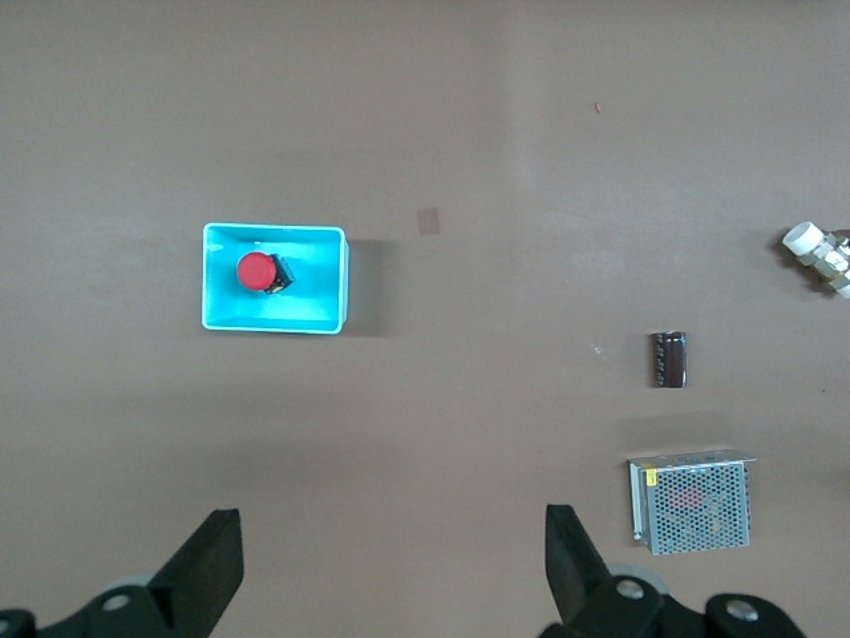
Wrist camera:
What left-right and up-down translation of the end effector aligns it with the red button at [258, 271], leaving depth alone?

161 mm left and 84 mm up, then it's aligned.

How far should I advance the hand so its fingertips are level with the red button at [258, 271]?

The red button at [258, 271] is 357 mm ahead.

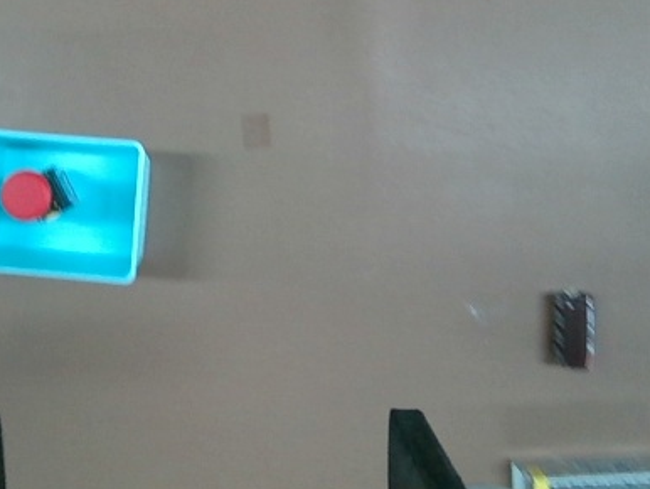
What left-right and up-down translation of the end effector aligns it with the red button at [27, 191], leaving depth alone?

151 mm left and 25 mm up, then it's aligned.

How far should I advance the hand so its fingertips are level with the red button at [27, 191]?

The red button at [27, 191] is 331 mm ahead.

